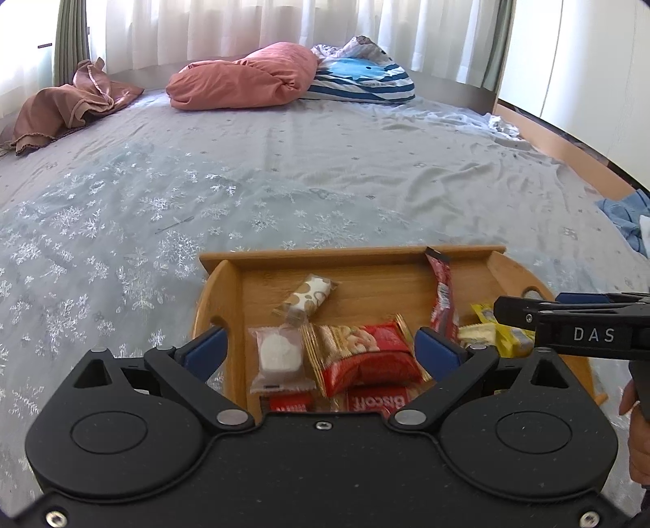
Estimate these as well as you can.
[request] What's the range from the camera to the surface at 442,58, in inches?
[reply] 50.8 inches
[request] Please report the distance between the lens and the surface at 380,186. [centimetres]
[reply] 48.7 centimetres
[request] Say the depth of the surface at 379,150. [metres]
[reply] 0.645 metres
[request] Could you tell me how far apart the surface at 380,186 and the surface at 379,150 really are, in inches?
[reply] 8.0 inches
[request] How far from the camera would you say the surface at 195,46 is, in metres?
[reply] 1.095 metres
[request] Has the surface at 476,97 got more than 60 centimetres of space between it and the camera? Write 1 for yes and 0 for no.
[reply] 1
